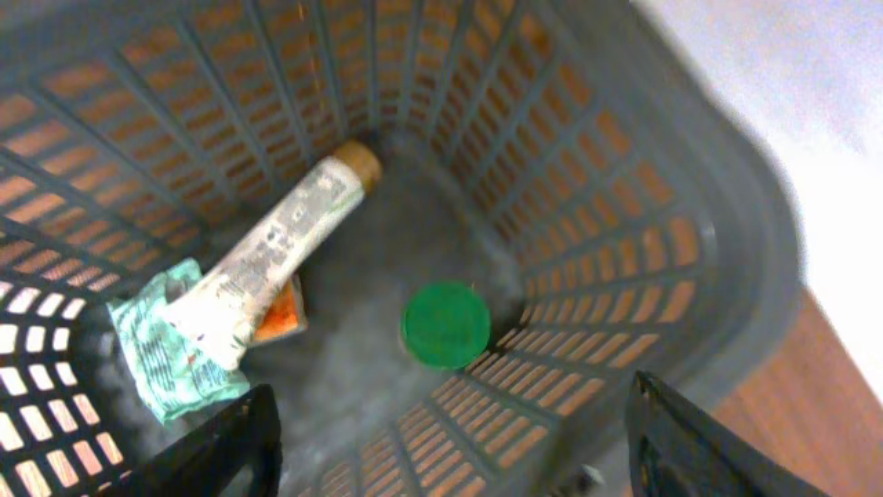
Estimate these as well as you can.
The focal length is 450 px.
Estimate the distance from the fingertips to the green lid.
240 mm.
